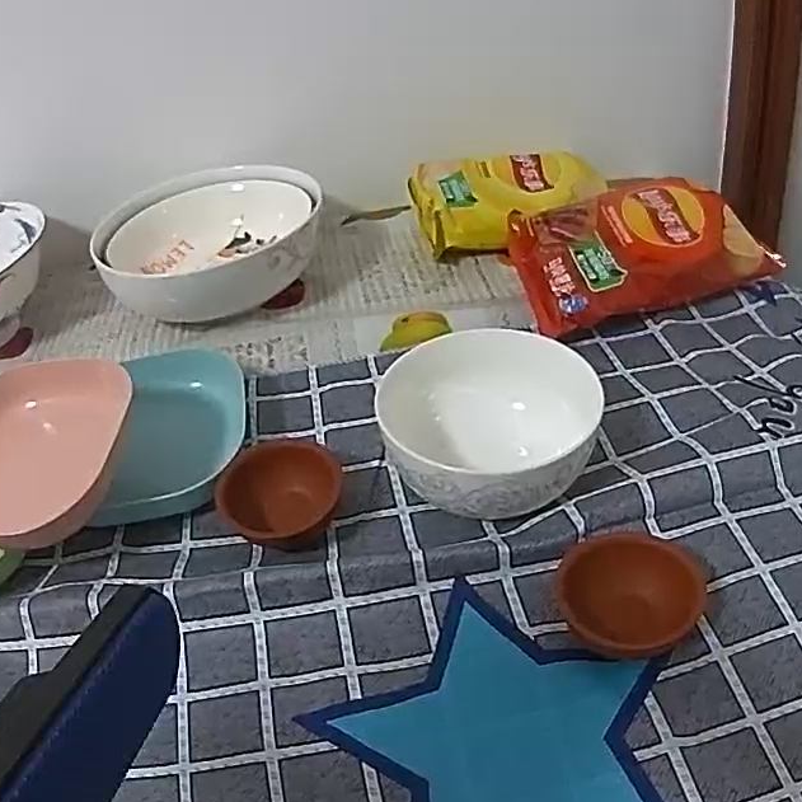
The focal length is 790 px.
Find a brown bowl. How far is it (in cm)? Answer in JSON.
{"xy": [633, 594], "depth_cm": 36.8}
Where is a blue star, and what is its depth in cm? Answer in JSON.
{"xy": [506, 749], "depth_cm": 31.5}
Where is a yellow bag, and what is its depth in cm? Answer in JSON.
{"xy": [464, 203], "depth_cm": 63.1}
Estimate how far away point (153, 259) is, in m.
0.629
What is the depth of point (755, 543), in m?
0.402
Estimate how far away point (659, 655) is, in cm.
35.1
